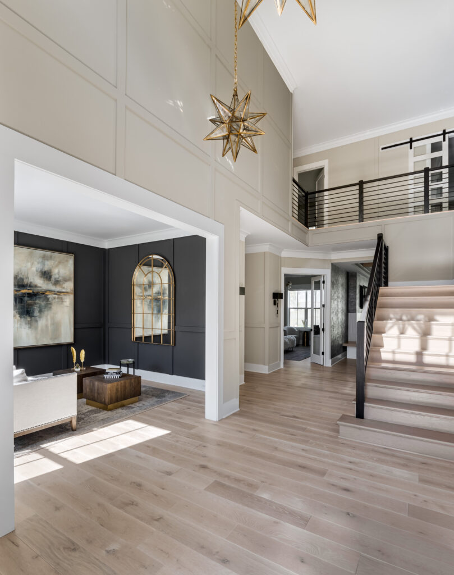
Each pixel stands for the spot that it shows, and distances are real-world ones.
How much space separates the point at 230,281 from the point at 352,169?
558 cm

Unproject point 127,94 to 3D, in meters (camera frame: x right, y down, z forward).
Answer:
(-0.86, -1.66, 2.77)

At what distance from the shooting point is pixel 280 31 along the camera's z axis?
513 centimetres

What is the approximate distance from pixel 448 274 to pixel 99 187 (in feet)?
20.8

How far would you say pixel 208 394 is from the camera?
4.07 meters

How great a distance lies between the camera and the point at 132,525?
82.9 inches

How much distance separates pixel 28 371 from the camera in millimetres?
5820

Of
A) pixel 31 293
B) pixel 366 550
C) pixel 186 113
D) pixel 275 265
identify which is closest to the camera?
pixel 366 550

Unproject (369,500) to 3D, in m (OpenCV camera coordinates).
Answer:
(1.07, 1.59, 2.41)

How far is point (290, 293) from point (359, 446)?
416 inches

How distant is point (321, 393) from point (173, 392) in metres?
2.47

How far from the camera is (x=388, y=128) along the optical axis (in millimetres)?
7562

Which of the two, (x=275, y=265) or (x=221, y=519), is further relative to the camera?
(x=275, y=265)

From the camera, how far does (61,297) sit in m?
6.36

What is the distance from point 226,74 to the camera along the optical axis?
4.27 meters

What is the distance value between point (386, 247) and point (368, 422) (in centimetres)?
411

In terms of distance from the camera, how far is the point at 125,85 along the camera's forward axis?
2.76m

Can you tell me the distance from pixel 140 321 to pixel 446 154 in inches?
296

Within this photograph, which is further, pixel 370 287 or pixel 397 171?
pixel 397 171

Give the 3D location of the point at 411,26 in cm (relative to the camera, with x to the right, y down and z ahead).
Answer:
(290, -411, 505)

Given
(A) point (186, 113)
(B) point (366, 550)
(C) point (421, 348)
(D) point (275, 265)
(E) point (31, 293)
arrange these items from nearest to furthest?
(B) point (366, 550), (A) point (186, 113), (C) point (421, 348), (E) point (31, 293), (D) point (275, 265)

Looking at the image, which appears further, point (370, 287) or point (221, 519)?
point (370, 287)

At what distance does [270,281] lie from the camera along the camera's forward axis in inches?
284
